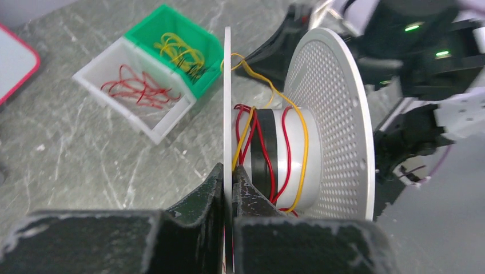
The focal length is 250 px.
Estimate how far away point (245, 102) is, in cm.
56.1
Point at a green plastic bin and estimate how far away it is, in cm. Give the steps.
Location: (166, 21)
Endpoints: (147, 17), (217, 77)
Apparent span = √((217 − 147)² + (77 − 17)²) = 92 px
Actual span ≈ 18.4 cm
Depth = focal length × actual span ÷ apparent span = 250 × 18.4 ÷ 92 = 50.0 cm
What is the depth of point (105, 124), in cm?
48.7
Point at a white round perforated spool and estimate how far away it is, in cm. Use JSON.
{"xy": [324, 85], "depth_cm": 15.8}
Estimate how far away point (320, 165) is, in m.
0.165
